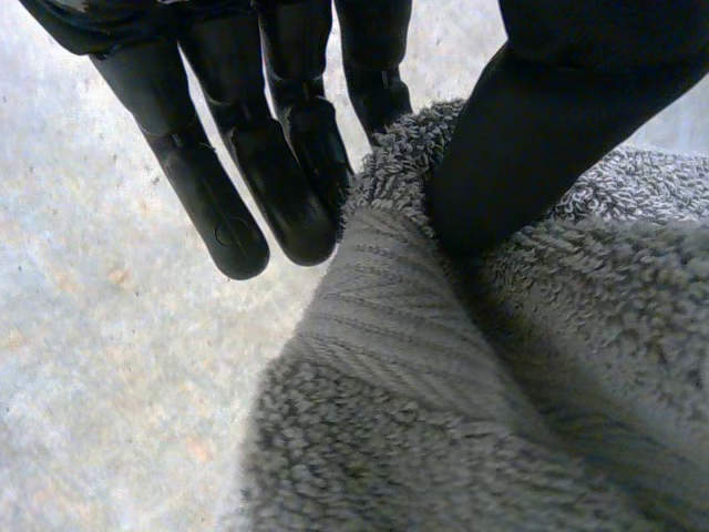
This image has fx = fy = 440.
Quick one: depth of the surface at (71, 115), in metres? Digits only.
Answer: 0.582
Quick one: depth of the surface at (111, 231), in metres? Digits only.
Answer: 0.590
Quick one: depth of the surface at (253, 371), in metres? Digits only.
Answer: 0.639
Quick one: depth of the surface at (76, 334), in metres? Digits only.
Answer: 0.571
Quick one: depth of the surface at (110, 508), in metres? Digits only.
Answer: 0.573
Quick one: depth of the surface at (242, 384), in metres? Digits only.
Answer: 0.633
